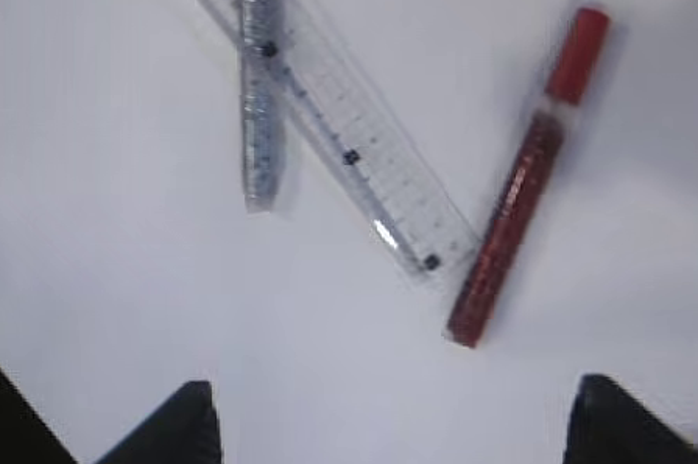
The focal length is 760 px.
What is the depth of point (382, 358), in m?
0.31
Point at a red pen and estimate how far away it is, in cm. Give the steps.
Location: (519, 200)
Edge pixels: (460, 344), (599, 6)
Apparent size = √((599 − 460)² + (344 − 6)²) = 365 px
True size ≈ 13.3 cm
Depth = focal length × true size ÷ apparent size = 760 × 13.3 ÷ 365 = 27.7 cm
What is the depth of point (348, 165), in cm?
29.7
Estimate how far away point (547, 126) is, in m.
0.28
